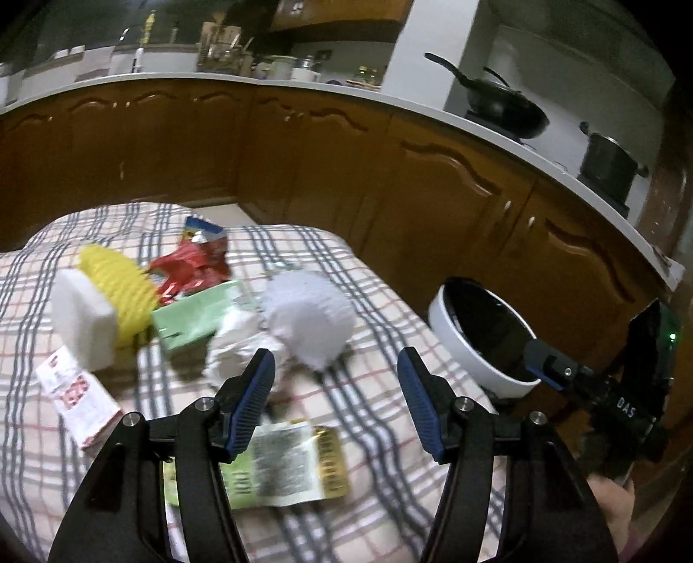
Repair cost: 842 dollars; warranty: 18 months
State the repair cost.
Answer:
842 dollars
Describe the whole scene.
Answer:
A table covered with a plaid cloth holds a loose pile of crumpled wrappers, packets, a green box and white and yellow items. Behind it are brown wooden kitchen cabinets with a pan and a pot on the counter, and a white bin with a black lining stands beside the table. Black gripper fingers with blue pads reach in from the bottom, and part of a person's hand shows at the lower right.
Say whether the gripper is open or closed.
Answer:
It's open.
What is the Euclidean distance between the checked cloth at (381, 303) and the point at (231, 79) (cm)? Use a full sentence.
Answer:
The vector from the checked cloth at (381, 303) to the point at (231, 79) has a length of 136.2 cm.
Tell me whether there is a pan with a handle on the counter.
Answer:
Yes, there is.
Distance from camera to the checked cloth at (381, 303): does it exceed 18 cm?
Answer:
Yes.
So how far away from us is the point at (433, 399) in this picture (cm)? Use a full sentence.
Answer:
In this image, the depth of the point at (433, 399) is roughly 8.0 cm.
